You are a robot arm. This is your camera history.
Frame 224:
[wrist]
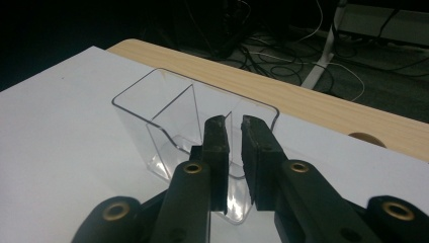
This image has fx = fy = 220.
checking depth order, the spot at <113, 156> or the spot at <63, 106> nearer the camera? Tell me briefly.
That would be the spot at <113, 156>.
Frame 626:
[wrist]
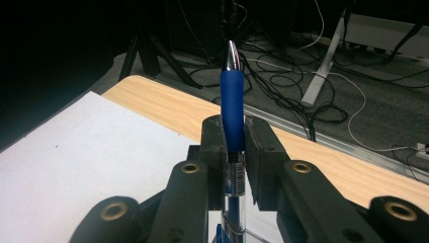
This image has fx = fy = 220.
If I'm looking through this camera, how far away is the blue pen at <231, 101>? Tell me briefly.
9.8 centimetres.
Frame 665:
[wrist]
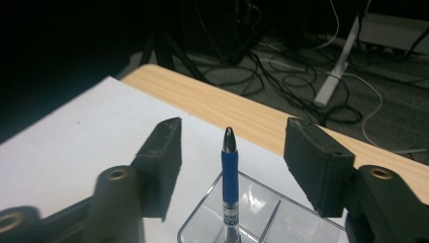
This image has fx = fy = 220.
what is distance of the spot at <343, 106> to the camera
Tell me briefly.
I'd say 124.8 centimetres.
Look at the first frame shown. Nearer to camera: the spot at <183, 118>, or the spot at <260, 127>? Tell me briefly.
The spot at <260, 127>, by the look of it.
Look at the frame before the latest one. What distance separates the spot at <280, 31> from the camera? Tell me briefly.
It's 138.5 centimetres away.
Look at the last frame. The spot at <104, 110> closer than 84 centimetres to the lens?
Yep.
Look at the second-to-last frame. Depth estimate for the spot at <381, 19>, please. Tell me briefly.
Maybe 115.7 centimetres.
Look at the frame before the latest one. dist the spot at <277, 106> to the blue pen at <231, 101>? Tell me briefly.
It comes to 123.4 centimetres.
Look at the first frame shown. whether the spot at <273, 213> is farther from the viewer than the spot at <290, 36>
Nope.
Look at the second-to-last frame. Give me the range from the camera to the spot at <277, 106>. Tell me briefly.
I'd say 127.6 centimetres.
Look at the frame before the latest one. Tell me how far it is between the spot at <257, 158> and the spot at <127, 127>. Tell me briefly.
About 29.7 centimetres apart.
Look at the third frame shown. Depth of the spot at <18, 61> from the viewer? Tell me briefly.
That's 62.8 centimetres.
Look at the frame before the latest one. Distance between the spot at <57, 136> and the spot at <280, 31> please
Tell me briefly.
That's roughly 137.5 centimetres.
